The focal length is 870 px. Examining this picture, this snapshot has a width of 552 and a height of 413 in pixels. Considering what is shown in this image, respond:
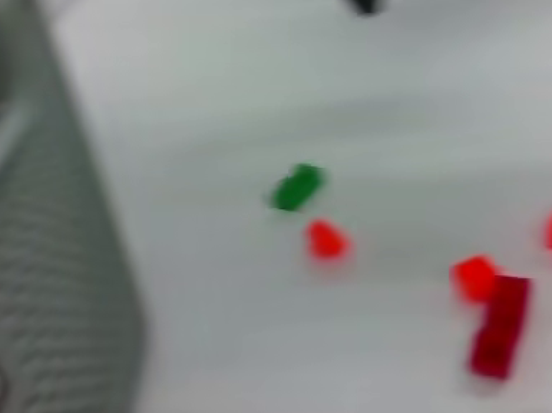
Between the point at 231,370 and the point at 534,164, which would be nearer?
the point at 231,370

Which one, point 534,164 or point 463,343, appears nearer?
point 463,343

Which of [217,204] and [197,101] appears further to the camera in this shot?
[197,101]

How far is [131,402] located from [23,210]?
112 millimetres

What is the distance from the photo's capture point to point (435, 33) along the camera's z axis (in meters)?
0.618

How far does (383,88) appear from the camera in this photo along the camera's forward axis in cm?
57.1

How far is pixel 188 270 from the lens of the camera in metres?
0.461

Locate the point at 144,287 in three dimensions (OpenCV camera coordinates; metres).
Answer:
(-0.069, 0.043, 0.459)

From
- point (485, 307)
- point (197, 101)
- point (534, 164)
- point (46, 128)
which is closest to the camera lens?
point (46, 128)

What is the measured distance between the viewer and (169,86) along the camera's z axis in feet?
2.130

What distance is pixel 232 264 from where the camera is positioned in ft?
1.499

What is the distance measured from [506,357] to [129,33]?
0.501m

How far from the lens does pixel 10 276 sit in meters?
0.289

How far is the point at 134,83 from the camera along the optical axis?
66.6 cm

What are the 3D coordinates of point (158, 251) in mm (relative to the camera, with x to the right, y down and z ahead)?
(-65, 25, 482)

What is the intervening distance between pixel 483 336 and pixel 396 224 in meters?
0.100

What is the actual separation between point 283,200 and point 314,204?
18mm

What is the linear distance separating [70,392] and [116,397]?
0.140 ft

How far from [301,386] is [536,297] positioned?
0.362 feet

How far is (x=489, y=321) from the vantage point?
0.371 m

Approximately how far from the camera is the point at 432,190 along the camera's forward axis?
0.469m

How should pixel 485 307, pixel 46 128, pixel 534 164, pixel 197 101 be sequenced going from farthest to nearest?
pixel 197 101, pixel 534 164, pixel 485 307, pixel 46 128

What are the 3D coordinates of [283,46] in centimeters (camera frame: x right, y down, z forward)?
(0.5, -12.1, 65.8)
